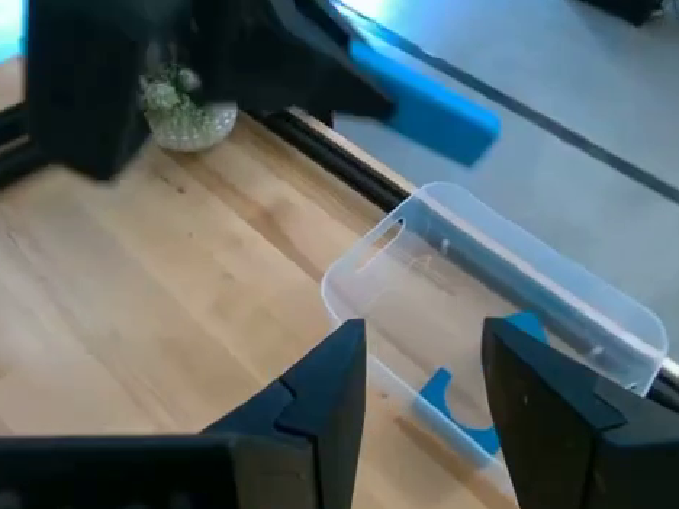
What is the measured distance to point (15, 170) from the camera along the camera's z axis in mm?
464

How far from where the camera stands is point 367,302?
0.388 metres

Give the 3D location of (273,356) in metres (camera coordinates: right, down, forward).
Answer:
(-0.049, 0.077, 0.363)

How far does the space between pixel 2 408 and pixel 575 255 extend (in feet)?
4.967

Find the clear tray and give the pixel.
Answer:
[494, 290]

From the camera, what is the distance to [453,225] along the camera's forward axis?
0.412 metres

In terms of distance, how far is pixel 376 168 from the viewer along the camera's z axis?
0.466 m

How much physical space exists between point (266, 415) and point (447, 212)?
36.5 cm

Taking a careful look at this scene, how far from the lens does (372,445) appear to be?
0.324 meters

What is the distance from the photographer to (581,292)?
1.275 ft

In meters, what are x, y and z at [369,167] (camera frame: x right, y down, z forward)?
(0.029, -0.084, 0.456)

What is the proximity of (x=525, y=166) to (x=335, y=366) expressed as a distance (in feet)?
5.910

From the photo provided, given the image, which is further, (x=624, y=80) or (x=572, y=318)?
(x=624, y=80)

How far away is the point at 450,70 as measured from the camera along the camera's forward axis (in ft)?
6.584

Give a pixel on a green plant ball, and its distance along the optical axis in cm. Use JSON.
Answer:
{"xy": [180, 102], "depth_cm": 39.9}

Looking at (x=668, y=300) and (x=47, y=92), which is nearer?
(x=47, y=92)

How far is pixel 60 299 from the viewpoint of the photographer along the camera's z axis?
393 millimetres

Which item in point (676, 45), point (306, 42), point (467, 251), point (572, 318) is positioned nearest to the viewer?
point (306, 42)

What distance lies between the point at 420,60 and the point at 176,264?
1.906 m
